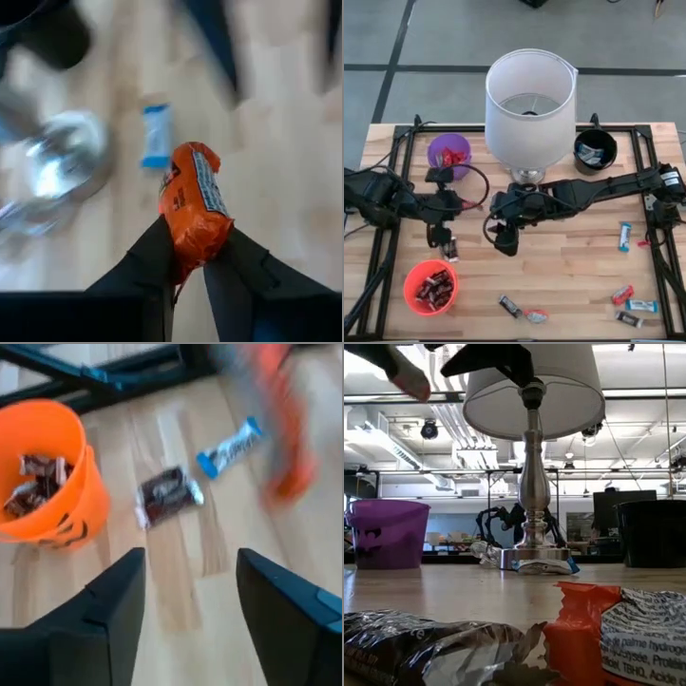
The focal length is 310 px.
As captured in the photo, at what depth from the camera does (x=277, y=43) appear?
399 millimetres

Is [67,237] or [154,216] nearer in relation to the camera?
[154,216]

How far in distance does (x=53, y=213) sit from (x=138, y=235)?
0.432ft

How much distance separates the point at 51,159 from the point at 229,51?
315mm

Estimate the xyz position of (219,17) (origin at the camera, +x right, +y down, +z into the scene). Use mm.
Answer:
(19, -61, 123)

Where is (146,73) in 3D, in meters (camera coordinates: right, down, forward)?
(-0.036, -0.143, 0.452)

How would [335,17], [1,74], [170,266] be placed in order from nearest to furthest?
[170,266] < [335,17] < [1,74]

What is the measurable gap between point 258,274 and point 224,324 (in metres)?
0.023

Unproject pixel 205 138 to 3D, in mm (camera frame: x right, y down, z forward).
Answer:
(43, -41, 384)

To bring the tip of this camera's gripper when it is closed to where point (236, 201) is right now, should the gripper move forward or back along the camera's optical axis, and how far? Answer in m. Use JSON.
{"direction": "forward", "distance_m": 0.235}

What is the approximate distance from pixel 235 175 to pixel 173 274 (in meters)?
0.286

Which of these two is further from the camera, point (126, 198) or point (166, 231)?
point (126, 198)

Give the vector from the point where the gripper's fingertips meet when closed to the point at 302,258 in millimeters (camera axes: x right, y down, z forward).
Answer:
(122, 66, 194)

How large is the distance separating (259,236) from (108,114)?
270 millimetres

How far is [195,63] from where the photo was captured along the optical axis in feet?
1.413

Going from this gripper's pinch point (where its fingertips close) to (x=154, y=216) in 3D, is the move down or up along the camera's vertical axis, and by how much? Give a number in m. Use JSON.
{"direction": "down", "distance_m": 0.034}

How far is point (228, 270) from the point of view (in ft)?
0.249

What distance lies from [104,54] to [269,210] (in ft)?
1.166

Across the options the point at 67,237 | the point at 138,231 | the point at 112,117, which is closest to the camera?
the point at 138,231

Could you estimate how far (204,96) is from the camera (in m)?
0.406

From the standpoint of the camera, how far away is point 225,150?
0.370 metres

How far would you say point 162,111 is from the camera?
1.327 ft

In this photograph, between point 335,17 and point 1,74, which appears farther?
point 1,74

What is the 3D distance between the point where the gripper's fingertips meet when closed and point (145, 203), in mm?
273

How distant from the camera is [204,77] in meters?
0.417

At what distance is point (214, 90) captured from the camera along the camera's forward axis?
1.329 feet

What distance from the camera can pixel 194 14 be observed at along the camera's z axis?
0.402 ft
